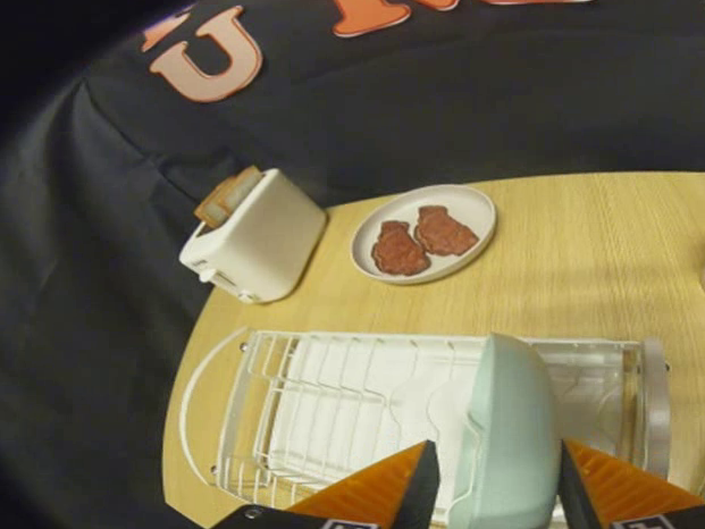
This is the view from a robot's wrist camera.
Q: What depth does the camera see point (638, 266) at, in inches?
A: 11.3 in
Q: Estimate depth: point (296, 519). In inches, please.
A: 3.0 in
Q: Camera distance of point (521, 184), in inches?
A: 17.7 in
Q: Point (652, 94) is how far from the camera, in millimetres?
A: 289 mm
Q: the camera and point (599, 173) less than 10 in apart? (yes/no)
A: No
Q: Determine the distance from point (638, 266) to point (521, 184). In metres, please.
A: 0.212 m
